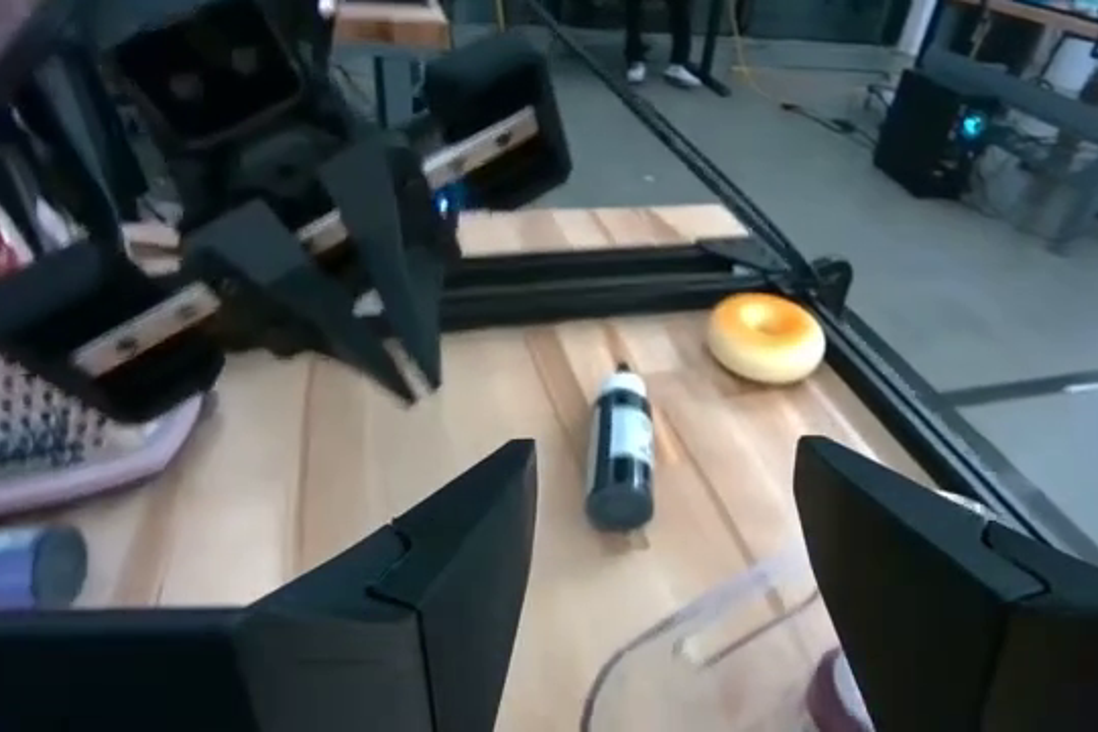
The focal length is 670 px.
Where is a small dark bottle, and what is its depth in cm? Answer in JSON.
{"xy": [621, 448], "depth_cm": 34.6}
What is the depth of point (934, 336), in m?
2.24
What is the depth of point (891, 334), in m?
2.22
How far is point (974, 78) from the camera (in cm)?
306.2
